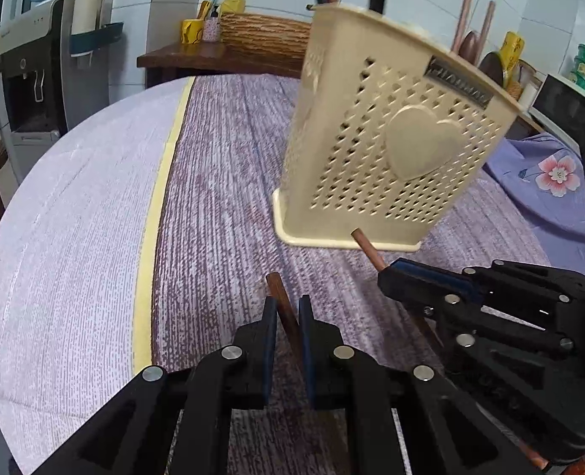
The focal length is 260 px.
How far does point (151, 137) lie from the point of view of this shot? 23.6 centimeters
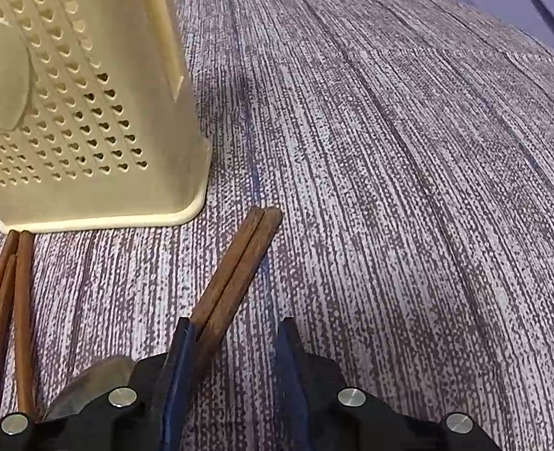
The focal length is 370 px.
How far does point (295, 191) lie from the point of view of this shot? 17.3 centimeters
